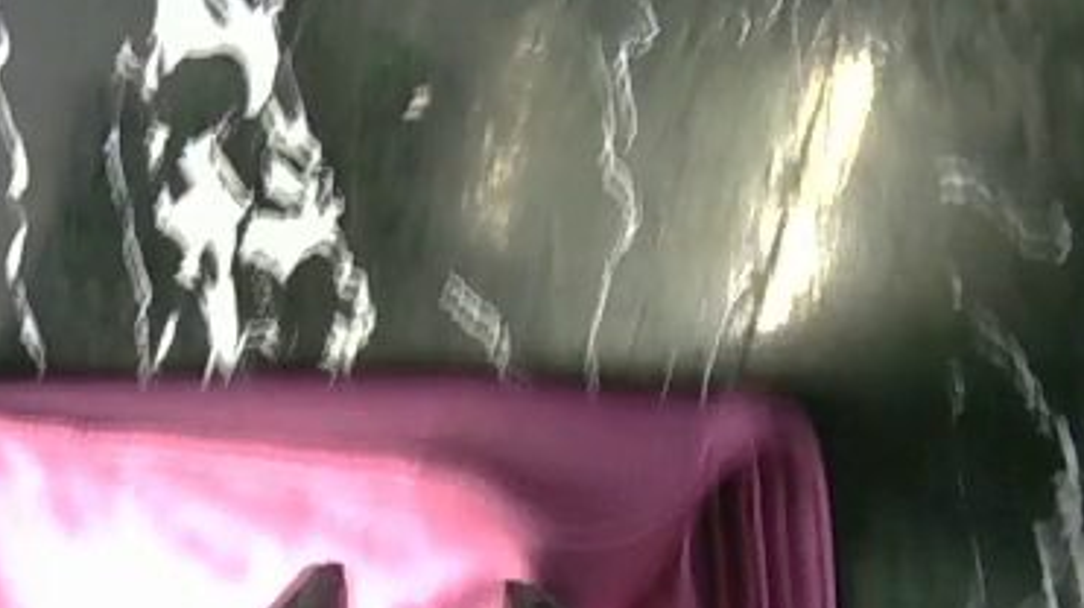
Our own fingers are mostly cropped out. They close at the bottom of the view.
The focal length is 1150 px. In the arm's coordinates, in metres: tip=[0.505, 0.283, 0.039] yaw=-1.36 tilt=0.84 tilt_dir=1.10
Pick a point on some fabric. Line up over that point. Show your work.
Fabric: at (106, 533)
Spot straight below the gripper: (511, 544)
Offset right in the image ≈ -0.110 m
Offset up in the image ≈ -0.034 m
Image right, in the arm's axes = (cos(yaw), sin(yaw)) = (cos(-1.36), sin(-1.36)) = (0.209, -0.978)
Image up, in the arm's axes = (-sin(yaw), cos(yaw)) = (0.978, 0.209)
Move = offset right × image right + offset up × image up = -0.110 × (0.209, -0.978) + (-0.034) × (0.978, 0.209) = (-0.056, 0.100) m
Target = tip + move = (0.505, 0.283) + (-0.056, 0.100) = (0.449, 0.383) m
Length of the move = √((-0.056)² + 0.100²) = 0.115 m
Lined up before moving (within 0.02 m)? 0.115 ≥ 0.02, so no
